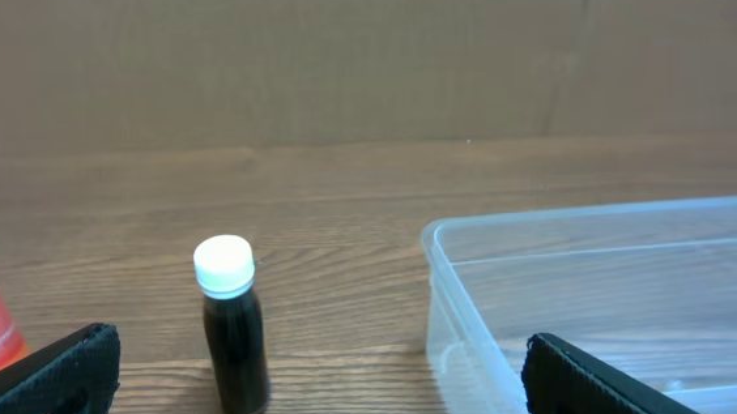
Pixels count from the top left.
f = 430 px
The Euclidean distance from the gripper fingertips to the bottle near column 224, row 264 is 12 centimeters.
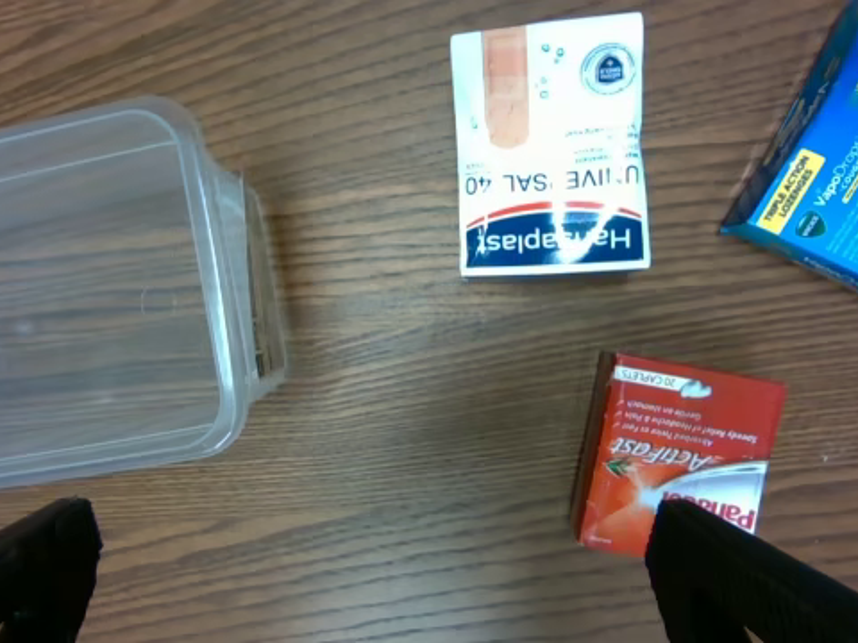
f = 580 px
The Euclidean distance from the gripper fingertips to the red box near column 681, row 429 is 20 centimeters.
